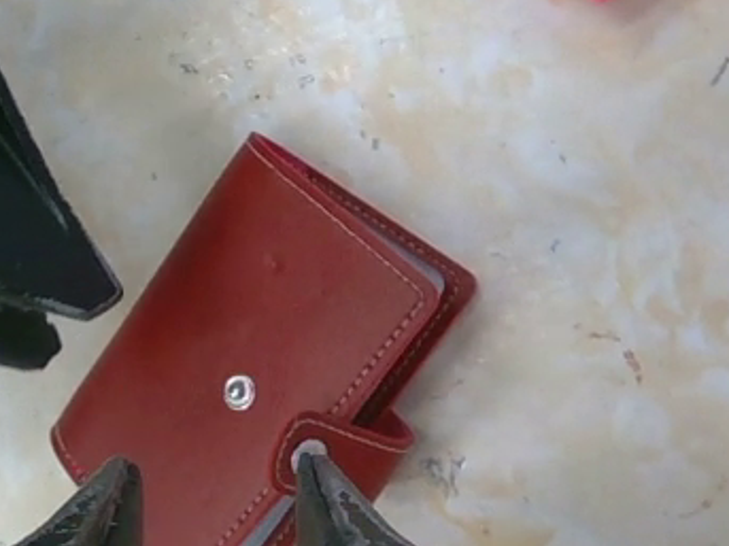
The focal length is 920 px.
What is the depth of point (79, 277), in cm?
20.1
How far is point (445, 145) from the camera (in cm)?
24.4
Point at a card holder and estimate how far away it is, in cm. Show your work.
Location: (300, 302)
Endpoints: (132, 311), (385, 480)
Apparent size = sqrt((385 - 132)^2 + (480 - 311)^2) = 304 px
Actual size: about 8.3 cm
Depth = focal length * actual size / apparent size = 920 * 8.3 / 304 = 25.1 cm
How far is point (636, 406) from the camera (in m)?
0.22
